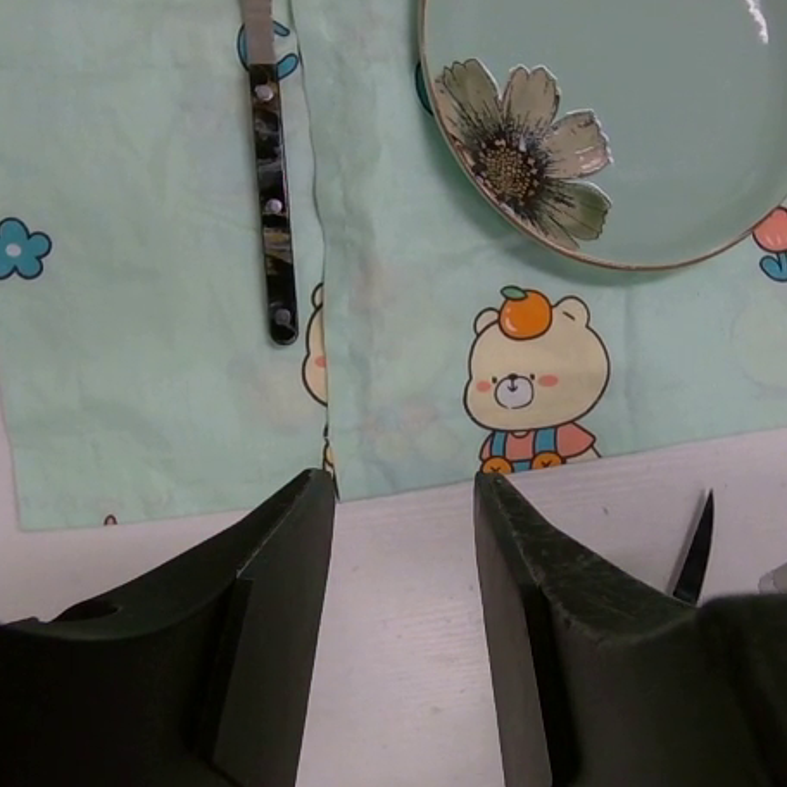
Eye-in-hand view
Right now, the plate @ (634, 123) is two hundred fifty-two millimetres from the gripper tips.
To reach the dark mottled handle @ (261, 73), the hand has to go left.
